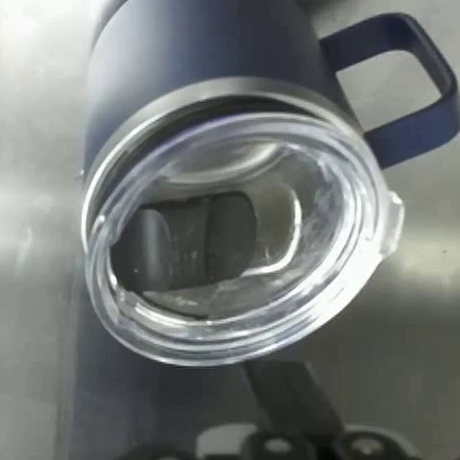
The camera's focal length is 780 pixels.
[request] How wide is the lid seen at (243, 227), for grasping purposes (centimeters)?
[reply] About 9.0 centimeters.
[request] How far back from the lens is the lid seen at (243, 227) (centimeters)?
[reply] About 23.2 centimeters.
